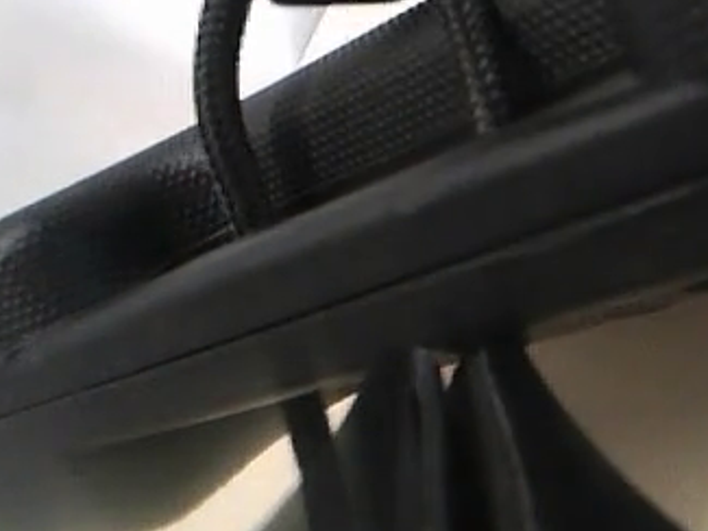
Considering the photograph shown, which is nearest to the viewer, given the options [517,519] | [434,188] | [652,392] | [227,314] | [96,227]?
[517,519]

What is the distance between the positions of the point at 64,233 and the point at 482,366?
3.08 inches

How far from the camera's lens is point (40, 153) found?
0.438 m

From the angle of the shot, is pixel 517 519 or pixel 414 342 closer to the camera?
pixel 517 519

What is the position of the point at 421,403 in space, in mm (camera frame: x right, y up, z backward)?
(6, -13, -101)

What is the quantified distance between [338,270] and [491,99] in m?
0.026

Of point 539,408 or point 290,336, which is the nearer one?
point 539,408

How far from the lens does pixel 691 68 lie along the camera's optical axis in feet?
0.300

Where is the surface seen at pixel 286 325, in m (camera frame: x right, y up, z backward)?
(-0.008, -0.007, -0.129)

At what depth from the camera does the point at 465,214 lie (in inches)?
4.32

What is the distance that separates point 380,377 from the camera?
0.108 m

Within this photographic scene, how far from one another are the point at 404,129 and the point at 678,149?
0.042m

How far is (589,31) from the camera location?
11.0 cm

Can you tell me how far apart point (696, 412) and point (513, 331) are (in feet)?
0.544

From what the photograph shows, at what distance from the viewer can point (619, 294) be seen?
10.7 centimetres

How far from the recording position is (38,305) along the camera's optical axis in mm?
164

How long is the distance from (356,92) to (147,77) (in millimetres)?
345

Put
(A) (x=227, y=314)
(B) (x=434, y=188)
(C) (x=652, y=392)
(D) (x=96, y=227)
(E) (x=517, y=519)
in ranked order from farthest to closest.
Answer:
(C) (x=652, y=392) → (D) (x=96, y=227) → (A) (x=227, y=314) → (B) (x=434, y=188) → (E) (x=517, y=519)

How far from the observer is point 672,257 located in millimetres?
101

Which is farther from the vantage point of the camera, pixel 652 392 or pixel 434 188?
pixel 652 392

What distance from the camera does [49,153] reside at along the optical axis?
44.0 centimetres

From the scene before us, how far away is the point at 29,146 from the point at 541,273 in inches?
14.21

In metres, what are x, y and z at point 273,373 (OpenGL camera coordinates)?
(-0.010, -0.013, -0.136)
